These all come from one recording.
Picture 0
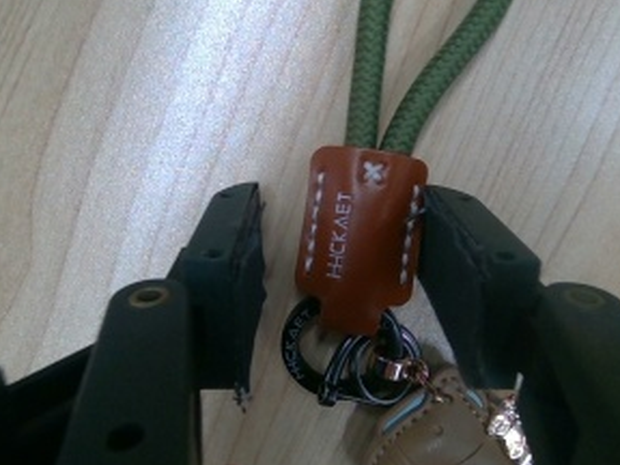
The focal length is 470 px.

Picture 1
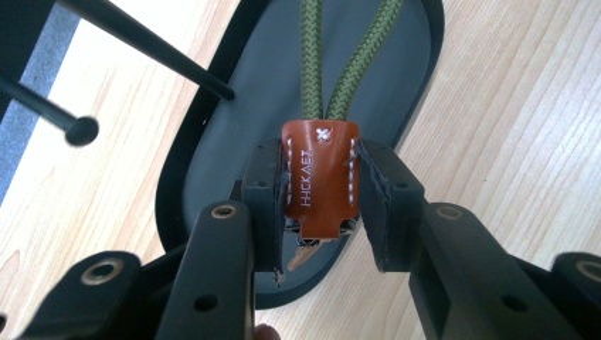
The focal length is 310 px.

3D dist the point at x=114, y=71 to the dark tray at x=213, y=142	12 cm
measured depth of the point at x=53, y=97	30 cm
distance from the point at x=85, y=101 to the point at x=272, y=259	30 cm
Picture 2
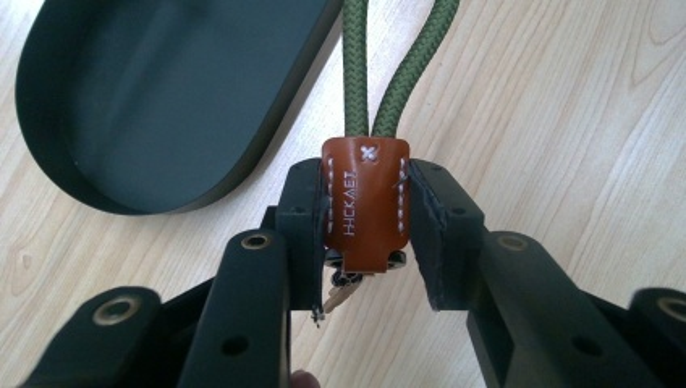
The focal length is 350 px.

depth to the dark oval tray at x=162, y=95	24 cm
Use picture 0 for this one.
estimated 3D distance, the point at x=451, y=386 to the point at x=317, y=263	4 cm
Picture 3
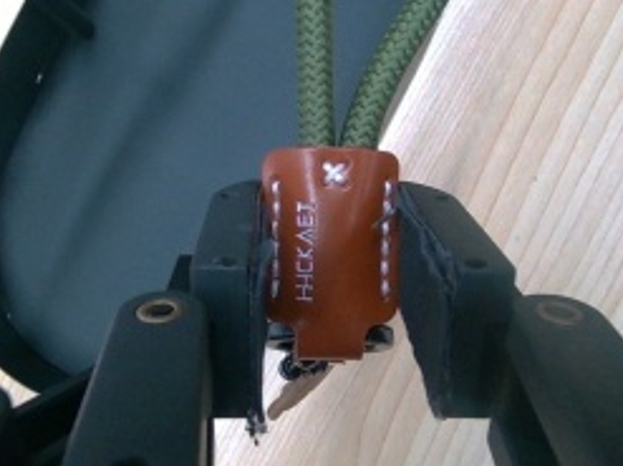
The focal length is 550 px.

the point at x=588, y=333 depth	7 cm
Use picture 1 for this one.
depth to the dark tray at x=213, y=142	27 cm
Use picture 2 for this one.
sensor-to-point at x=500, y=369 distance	7 cm
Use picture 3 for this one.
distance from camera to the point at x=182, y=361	7 cm
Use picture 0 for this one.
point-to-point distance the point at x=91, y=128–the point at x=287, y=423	8 cm
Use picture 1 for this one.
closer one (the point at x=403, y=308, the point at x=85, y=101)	the point at x=403, y=308
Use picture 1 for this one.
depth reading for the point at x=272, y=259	8 cm
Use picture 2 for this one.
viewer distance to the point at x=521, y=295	6 cm
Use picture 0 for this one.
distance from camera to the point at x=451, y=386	11 cm
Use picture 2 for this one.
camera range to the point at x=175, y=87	24 cm
